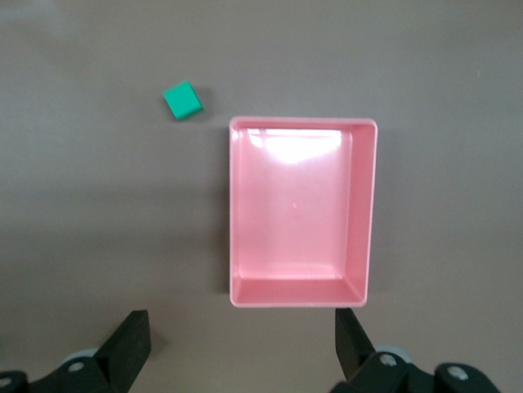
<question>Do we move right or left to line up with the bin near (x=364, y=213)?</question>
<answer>right</answer>
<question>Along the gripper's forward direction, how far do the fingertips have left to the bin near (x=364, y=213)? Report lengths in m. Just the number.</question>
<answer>0.398</answer>
